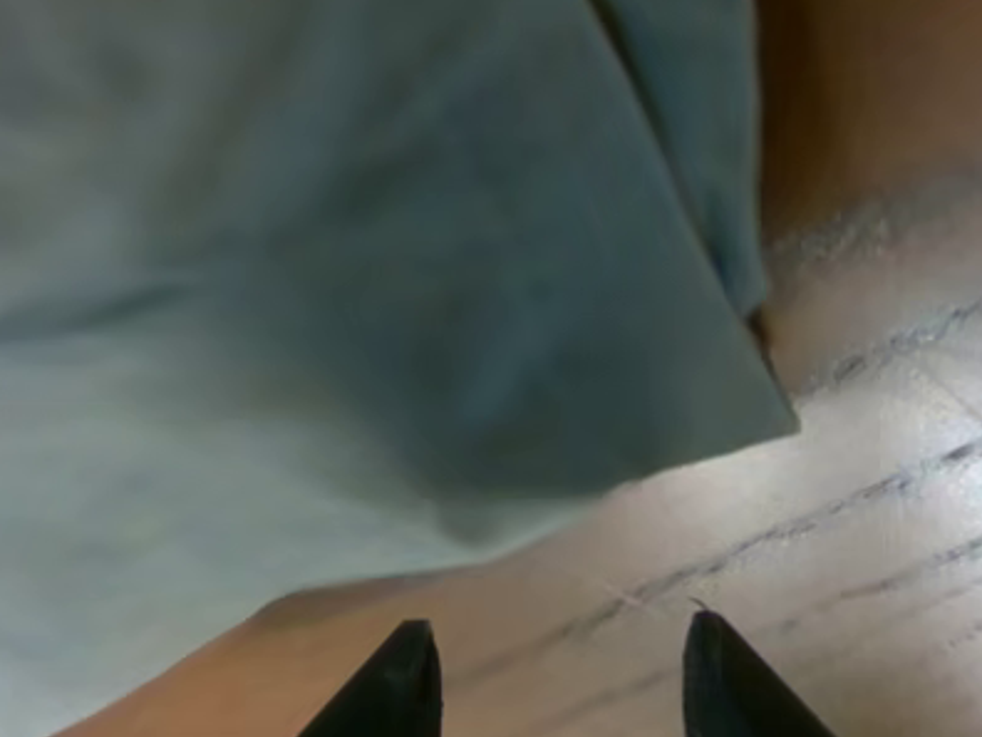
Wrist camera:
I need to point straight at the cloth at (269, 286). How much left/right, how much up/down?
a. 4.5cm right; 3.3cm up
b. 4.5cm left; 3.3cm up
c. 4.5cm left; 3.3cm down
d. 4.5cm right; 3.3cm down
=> b
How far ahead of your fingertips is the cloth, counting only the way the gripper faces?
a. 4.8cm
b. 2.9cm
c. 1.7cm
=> a
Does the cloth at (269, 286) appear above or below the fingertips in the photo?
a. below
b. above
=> b
